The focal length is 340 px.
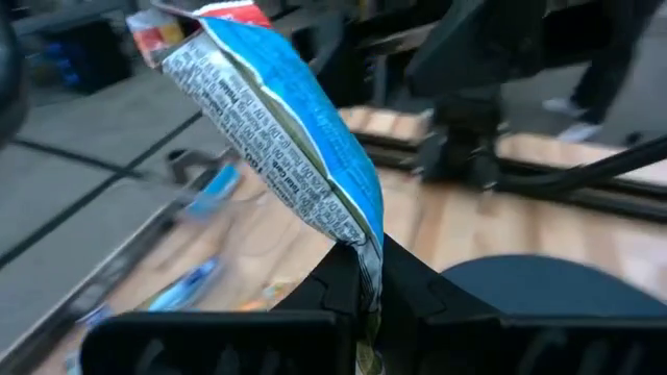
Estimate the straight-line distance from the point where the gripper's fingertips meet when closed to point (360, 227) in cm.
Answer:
2.2

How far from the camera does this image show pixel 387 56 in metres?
0.216

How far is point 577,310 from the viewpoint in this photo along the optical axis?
358 mm

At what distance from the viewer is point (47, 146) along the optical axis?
2.147 m

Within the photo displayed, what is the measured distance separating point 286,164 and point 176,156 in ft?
1.758

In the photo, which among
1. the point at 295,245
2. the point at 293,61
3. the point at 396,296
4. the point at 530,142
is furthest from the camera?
the point at 530,142

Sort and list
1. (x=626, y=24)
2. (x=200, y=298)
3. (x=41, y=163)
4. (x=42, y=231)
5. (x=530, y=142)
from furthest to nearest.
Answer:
(x=41, y=163) → (x=42, y=231) → (x=530, y=142) → (x=200, y=298) → (x=626, y=24)

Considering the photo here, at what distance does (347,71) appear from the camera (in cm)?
18.7

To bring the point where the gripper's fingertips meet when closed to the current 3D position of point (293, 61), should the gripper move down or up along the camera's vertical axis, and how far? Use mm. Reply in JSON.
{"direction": "up", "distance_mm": 57}

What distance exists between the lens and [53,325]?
1.161 feet

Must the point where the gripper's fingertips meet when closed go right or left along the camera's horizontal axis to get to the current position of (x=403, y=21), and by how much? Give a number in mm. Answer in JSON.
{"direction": "right", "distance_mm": 30}

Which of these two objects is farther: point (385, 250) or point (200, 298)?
point (200, 298)

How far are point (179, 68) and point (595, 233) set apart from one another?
0.533m

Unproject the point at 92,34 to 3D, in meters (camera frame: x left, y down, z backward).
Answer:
(1.859, -1.189, -2.542)

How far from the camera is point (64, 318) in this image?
0.361m

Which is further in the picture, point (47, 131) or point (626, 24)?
point (47, 131)

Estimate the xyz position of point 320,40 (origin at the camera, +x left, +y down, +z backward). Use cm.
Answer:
(1.0, -9.8, -21.9)

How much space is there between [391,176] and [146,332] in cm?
52.6

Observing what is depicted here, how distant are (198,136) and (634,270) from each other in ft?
7.299

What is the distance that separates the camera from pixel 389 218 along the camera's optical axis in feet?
1.575

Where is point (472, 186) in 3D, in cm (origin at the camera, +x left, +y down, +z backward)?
(-21.0, -0.6, -51.8)

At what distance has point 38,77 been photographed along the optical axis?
2653 mm

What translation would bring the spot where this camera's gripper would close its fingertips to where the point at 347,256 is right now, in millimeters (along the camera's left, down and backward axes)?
(7, -2, 24)

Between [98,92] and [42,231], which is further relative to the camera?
[98,92]

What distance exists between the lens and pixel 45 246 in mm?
1523

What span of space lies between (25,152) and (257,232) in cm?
246.4

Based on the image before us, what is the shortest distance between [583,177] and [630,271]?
12.8 centimetres
